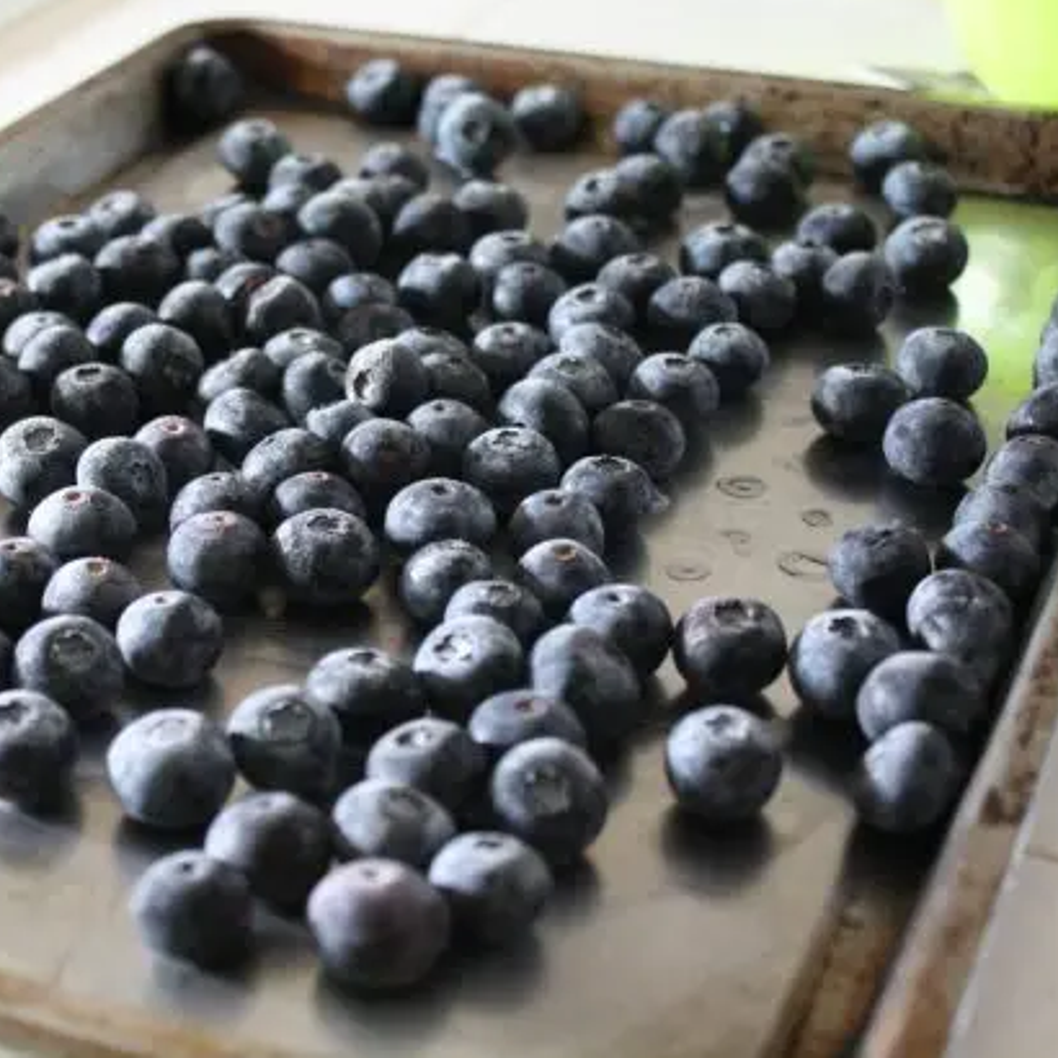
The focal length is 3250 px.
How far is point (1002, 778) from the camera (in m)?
0.384
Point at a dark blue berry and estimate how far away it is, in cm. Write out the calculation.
Location: (550, 798)
Edges: (512, 749), (587, 847)
Size in the image = √((587 − 512)² + (847 − 749)²) = 123 px
True size ≈ 1.5 cm
Depth = focal length × true size ÷ size in the image = 3250 × 1.5 ÷ 123 = 39.6 cm
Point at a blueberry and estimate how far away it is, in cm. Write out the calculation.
Location: (171, 770)
Edges: (112, 744), (228, 793)
Size in the image = √((228 − 112)² + (793 − 744)²) = 126 px
True size ≈ 1.6 cm
Depth = focal length × true size ÷ size in the image = 3250 × 1.6 ÷ 126 = 41.3 cm
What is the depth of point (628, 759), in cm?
42.3
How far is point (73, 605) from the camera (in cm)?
44.5
